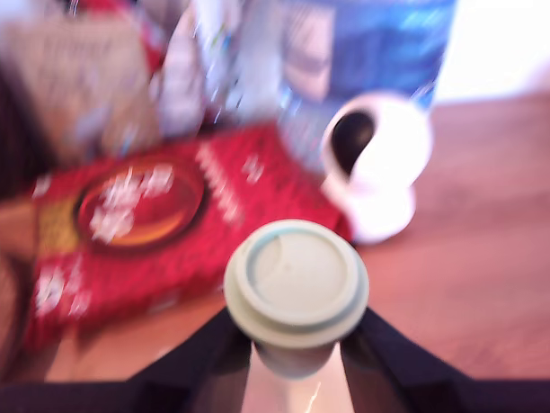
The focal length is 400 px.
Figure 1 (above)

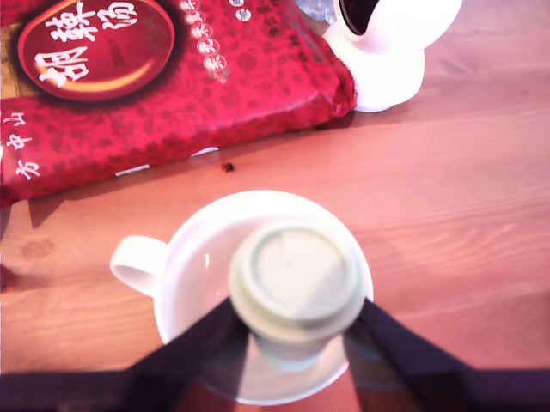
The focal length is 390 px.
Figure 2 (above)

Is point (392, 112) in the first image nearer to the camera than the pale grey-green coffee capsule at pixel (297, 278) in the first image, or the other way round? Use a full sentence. Measured from the camera, the closer of the pale grey-green coffee capsule at pixel (297, 278) in the first image and point (392, 112) in the first image is the pale grey-green coffee capsule at pixel (297, 278) in the first image.
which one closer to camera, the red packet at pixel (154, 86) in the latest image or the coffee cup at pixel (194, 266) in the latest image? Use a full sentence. Out of the red packet at pixel (154, 86) in the latest image and the coffee cup at pixel (194, 266) in the latest image, closest to the camera is the coffee cup.
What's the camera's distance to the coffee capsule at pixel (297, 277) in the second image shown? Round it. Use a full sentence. The camera sees the coffee capsule at pixel (297, 277) in the second image shown at a depth of 10 cm.
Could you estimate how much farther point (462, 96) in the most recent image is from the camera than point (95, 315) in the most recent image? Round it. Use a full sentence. The extra depth of point (462, 96) in the most recent image over point (95, 315) in the most recent image is 11 cm.
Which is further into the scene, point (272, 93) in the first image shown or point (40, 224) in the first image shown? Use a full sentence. Of point (272, 93) in the first image shown and point (40, 224) in the first image shown, the one farther from the camera is point (272, 93) in the first image shown.
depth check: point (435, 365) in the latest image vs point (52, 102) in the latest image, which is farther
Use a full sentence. Between point (435, 365) in the latest image and point (52, 102) in the latest image, the object deeper in the scene is point (52, 102) in the latest image.
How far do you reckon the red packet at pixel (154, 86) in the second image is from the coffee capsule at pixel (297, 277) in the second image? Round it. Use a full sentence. In the real scene, the red packet at pixel (154, 86) in the second image and the coffee capsule at pixel (297, 277) in the second image are separated by 18 cm, point to point.
